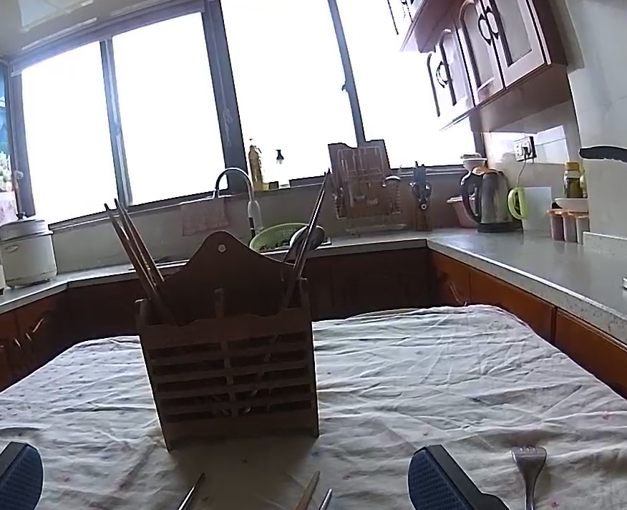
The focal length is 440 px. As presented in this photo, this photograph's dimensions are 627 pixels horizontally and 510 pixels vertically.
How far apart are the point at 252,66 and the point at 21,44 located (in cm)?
151.5

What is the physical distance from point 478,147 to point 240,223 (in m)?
1.338

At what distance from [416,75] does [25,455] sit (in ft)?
8.077

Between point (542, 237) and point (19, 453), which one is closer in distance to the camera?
point (19, 453)

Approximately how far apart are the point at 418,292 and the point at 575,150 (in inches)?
31.13

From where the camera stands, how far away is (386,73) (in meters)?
2.271

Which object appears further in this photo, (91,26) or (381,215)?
(91,26)

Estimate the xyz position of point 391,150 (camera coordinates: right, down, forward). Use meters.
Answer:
(0.426, -0.556, 2.297)

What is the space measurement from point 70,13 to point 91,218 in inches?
50.46

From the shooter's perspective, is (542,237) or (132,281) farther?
(132,281)

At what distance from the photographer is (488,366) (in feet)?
1.575

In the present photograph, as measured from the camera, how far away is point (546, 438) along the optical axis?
12.29 inches

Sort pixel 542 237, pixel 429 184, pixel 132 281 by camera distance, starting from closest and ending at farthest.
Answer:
pixel 542 237
pixel 132 281
pixel 429 184

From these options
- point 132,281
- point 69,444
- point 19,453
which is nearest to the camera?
point 19,453

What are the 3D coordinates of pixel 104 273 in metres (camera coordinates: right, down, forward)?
(-0.845, 0.064, 1.658)

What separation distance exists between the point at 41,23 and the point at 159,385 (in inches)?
104.51

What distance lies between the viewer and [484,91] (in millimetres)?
1423

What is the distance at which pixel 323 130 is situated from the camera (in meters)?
2.305

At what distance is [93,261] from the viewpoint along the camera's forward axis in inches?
87.53

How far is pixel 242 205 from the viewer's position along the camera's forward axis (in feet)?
6.967

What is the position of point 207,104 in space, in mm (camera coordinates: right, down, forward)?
(-556, -854, 2319)

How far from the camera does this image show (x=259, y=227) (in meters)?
1.999

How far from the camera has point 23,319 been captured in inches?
51.63
